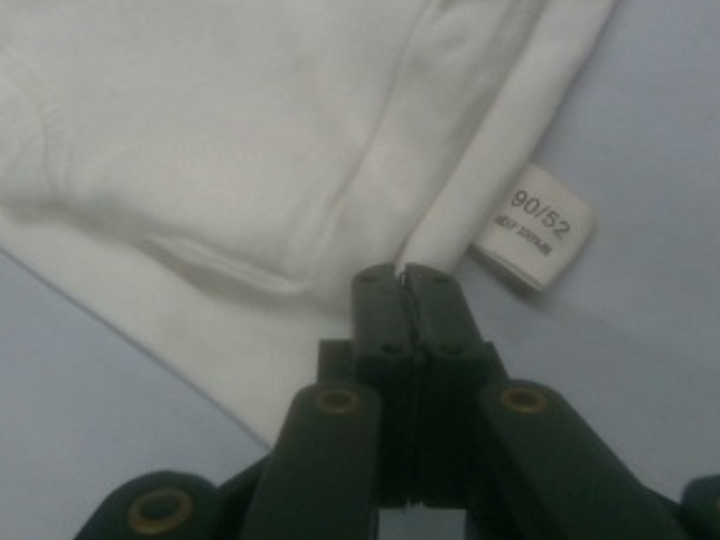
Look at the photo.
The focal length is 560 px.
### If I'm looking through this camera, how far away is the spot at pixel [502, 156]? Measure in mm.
approx. 101 millimetres

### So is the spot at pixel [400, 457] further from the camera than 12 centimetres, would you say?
no

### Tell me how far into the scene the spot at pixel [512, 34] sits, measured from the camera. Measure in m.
approx. 0.110 metres

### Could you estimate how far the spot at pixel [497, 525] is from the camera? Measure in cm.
approx. 6.5 centimetres

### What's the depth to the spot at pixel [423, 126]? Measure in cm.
approx. 10.8 centimetres

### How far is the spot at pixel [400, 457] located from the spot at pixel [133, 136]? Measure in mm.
approx. 96 millimetres

